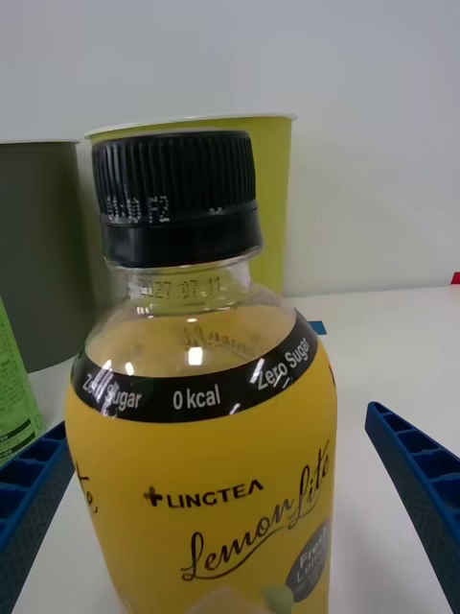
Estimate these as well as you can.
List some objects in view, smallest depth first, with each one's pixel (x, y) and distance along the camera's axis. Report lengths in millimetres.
yellow plastic bottle: [201, 411]; 62 mm
yellow-green cup: [270, 134]; 324 mm
dark gray cup: [46, 289]; 384 mm

